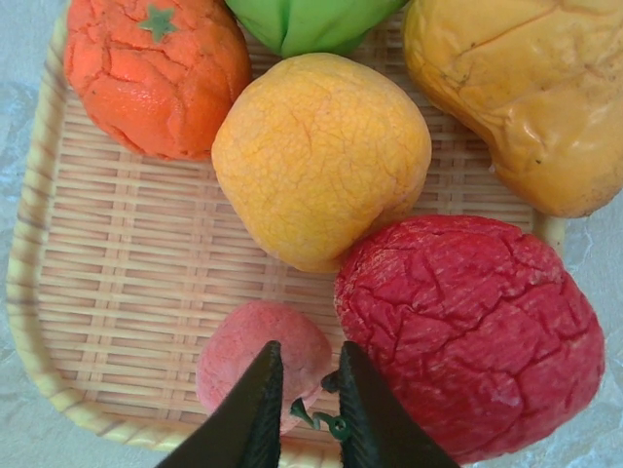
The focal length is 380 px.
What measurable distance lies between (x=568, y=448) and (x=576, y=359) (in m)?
0.10

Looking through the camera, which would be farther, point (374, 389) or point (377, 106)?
point (377, 106)

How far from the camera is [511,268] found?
0.08 meters

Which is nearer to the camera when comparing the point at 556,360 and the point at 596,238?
the point at 556,360

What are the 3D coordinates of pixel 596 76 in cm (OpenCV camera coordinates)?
(6.5, -3.5, 8.7)

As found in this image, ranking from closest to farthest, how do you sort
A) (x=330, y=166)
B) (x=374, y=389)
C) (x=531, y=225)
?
(x=374, y=389) → (x=330, y=166) → (x=531, y=225)

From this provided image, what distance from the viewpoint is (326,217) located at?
9.4 cm

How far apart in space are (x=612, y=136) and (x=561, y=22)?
0.03 metres

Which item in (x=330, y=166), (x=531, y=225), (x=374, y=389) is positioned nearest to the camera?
(x=374, y=389)

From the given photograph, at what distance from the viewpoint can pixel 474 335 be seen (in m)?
0.08

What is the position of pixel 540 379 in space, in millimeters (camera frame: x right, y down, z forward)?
(47, 30, 77)

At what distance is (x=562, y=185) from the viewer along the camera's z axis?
10.3 centimetres

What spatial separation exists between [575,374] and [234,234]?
117 millimetres

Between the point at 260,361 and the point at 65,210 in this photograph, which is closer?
the point at 260,361

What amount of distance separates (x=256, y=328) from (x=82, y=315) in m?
0.08

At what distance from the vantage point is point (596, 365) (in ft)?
0.26

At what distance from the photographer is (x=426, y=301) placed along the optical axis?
3.34 inches

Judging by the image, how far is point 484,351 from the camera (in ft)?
0.26

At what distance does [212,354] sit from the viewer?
0.11 metres

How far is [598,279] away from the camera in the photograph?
0.15m

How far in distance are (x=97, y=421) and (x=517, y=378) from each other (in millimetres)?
134

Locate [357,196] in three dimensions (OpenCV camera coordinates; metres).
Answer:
(0.012, -0.008, 0.091)

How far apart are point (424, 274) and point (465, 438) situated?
35mm
